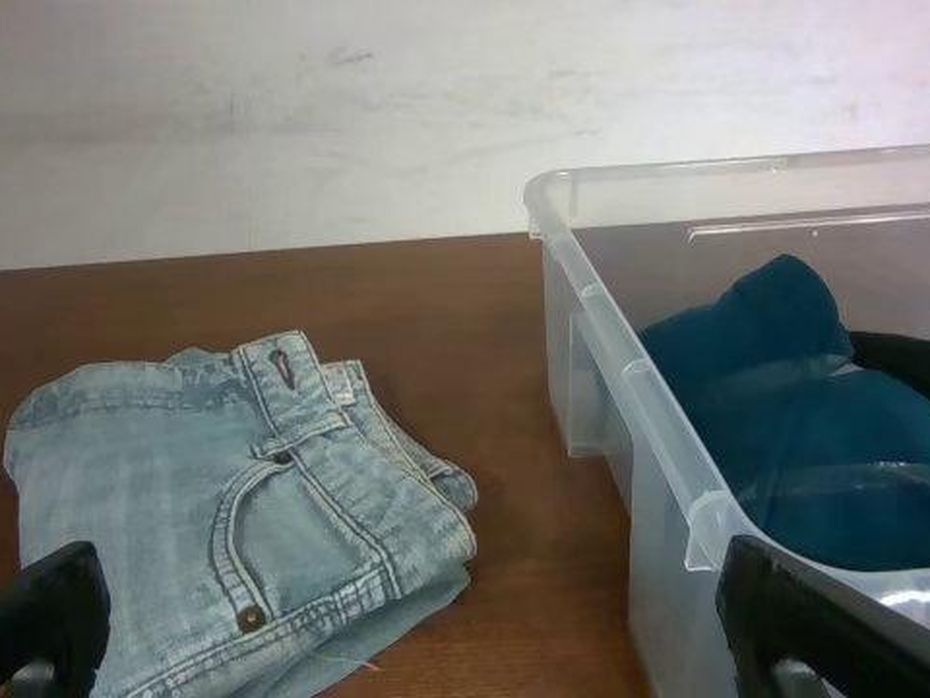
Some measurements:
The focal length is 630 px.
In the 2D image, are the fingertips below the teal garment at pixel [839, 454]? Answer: Yes.
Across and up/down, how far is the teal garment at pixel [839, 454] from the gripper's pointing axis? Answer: Shift 17.0 centimetres to the right and 7.5 centimetres down.
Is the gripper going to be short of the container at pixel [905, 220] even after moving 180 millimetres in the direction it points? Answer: Yes.
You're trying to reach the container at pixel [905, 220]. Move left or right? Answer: Right, that's it.
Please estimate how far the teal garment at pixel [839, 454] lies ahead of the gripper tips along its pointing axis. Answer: About 13.6 centimetres along the axis.
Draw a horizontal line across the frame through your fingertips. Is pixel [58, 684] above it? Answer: No.
